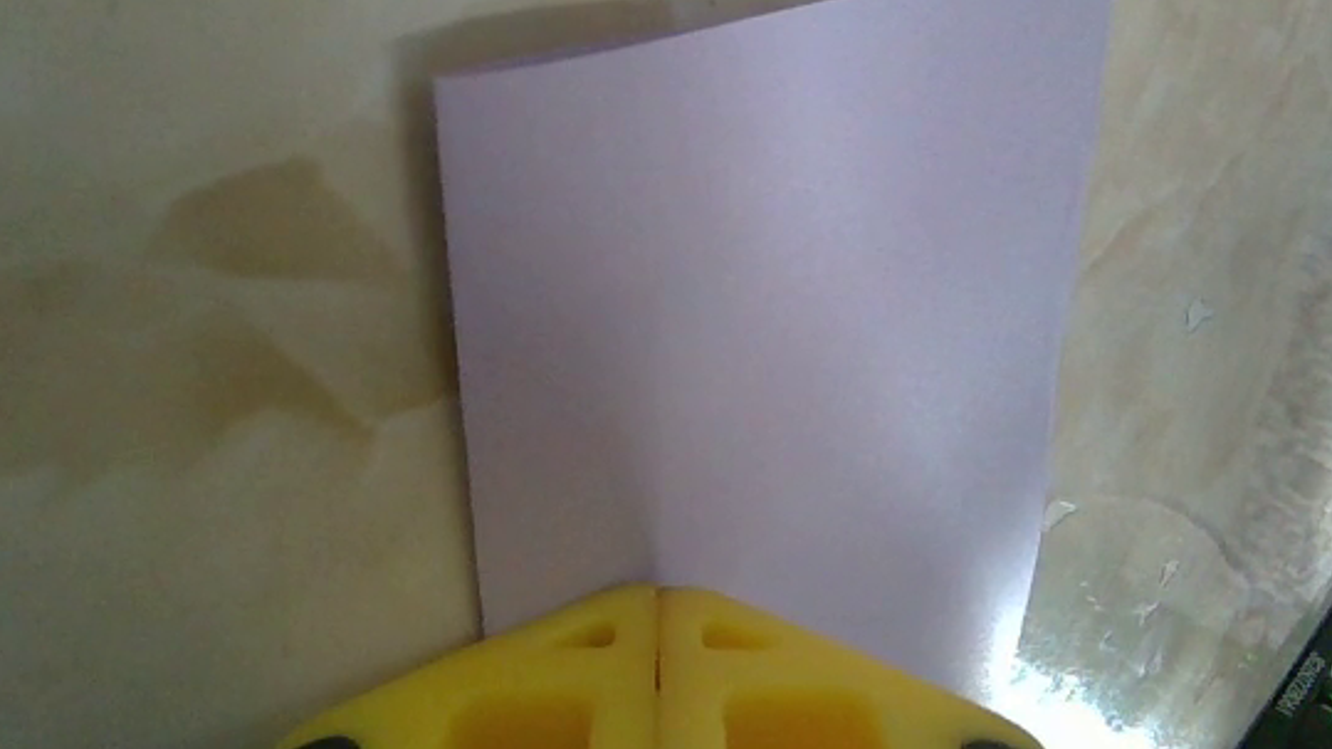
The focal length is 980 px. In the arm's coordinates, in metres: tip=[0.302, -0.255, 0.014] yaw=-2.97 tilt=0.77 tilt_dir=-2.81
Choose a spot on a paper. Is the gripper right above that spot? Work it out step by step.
Paper: pixel (767, 250)
Spot straight below the gripper: (646, 630)
Offset right in the image: about 0.014 m
Offset up in the image: about 0.036 m
Image right, in the arm's axes = (cos(yaw), sin(yaw)) = (cos(-2.97), sin(-2.97)) = (-0.985, -0.171)
Image up, in the arm's axes = (-sin(yaw), cos(yaw)) = (0.171, -0.985)
Move = offset right * image right + offset up * image up = 0.014 * (-0.985, -0.171) + 0.036 * (0.171, -0.985) = (-0.008, -0.038) m
Goal = tip + move = (0.302, -0.255) + (-0.008, -0.038) = (0.294, -0.293) m
Length of the move = sqrt((-0.008)^2 + (-0.038)^2) = 0.039 m
Lined up (within 0.02 m)? 0.039 >= 0.02, so no
